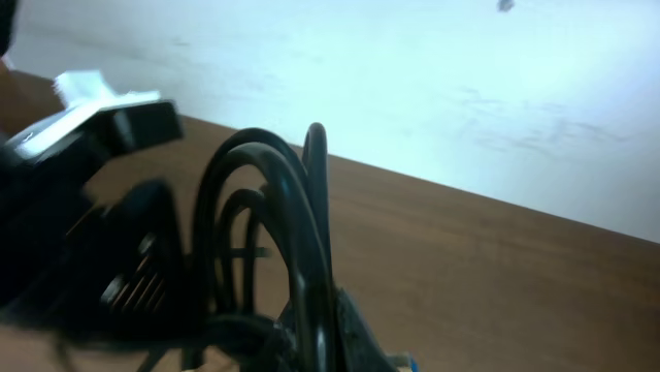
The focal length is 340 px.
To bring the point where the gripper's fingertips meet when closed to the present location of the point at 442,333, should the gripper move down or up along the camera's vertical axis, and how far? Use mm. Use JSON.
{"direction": "down", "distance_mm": 171}

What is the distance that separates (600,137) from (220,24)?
654mm

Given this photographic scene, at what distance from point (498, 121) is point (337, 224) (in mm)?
318

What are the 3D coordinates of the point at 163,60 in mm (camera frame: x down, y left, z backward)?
(-251, 332, -673)

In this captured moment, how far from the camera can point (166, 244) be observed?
13.9 centimetres

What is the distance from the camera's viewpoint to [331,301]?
8.0cm

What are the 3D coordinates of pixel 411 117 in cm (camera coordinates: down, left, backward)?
(-11.9, -15.0, -59.2)

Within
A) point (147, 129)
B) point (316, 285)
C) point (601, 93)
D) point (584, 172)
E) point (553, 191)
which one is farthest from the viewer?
point (553, 191)

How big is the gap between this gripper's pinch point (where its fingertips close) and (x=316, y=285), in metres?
0.020

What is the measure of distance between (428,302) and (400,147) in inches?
11.25

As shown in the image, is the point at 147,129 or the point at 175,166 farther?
the point at 175,166

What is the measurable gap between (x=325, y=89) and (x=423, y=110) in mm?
177

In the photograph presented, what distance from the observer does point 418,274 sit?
0.525 meters

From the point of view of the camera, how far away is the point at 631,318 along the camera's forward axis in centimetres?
50.2

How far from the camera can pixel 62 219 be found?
113 millimetres

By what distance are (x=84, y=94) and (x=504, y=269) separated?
0.590 meters

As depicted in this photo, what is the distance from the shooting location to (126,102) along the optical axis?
16.9cm

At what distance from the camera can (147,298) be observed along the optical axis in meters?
0.130

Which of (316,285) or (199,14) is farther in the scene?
(199,14)

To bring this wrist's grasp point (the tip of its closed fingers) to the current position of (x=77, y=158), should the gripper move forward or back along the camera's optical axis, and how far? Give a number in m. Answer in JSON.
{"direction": "forward", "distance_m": 0.027}

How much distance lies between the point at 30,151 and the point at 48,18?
80.5cm

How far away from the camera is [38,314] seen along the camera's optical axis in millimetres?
94

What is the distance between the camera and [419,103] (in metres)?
0.572

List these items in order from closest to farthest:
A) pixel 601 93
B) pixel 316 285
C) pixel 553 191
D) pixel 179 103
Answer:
pixel 316 285 < pixel 601 93 < pixel 553 191 < pixel 179 103

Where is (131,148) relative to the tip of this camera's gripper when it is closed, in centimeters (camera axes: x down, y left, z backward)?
(-5.3, 9.9, -7.3)

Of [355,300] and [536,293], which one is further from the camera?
[536,293]

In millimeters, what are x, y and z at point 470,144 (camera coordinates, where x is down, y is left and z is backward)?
(-72, -255, -594)
